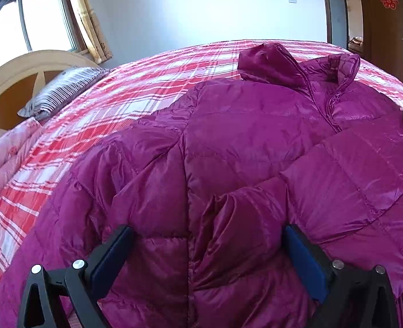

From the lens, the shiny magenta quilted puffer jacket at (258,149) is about 130 millimeters away.
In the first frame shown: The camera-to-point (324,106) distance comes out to 177 millimeters.
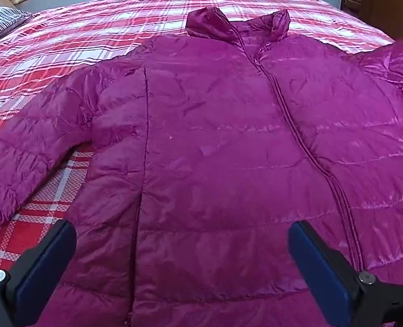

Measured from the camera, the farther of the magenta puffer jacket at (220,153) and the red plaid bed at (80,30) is the red plaid bed.
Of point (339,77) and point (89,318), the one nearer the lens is point (89,318).
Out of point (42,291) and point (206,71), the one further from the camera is point (206,71).
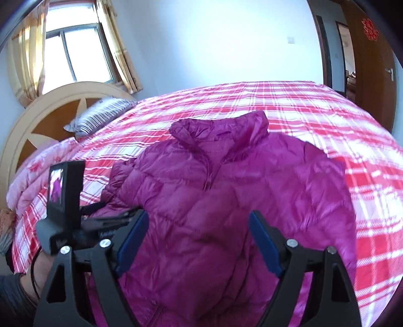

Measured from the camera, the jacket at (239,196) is 185 millimeters away.
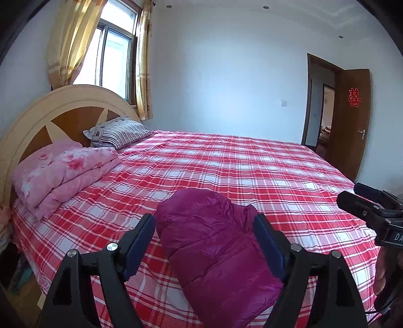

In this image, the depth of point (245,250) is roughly 263 millimeters.
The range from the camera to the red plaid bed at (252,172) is 749 millimeters.
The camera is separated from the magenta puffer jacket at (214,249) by 262 millimeters.
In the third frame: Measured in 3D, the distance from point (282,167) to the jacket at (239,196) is 89 millimeters.
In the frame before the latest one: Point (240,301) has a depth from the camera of 101 millimeters.
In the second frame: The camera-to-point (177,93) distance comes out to 266 millimeters.
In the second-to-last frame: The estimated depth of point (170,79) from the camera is 1955 millimeters.
